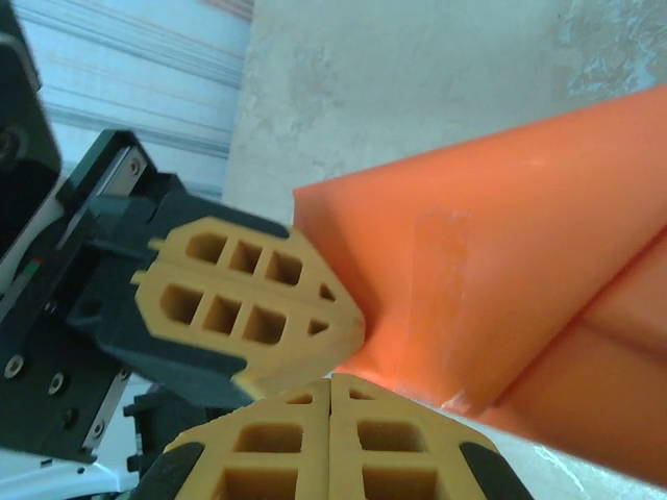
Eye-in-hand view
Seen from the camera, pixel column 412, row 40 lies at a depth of 33.6 cm.
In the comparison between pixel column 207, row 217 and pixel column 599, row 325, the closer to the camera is pixel column 599, row 325.
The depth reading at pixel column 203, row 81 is 64.1 cm.
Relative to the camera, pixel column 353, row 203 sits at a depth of 13.6 cm.
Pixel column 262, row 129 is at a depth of 55.4 cm.
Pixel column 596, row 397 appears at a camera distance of 7.7 cm.
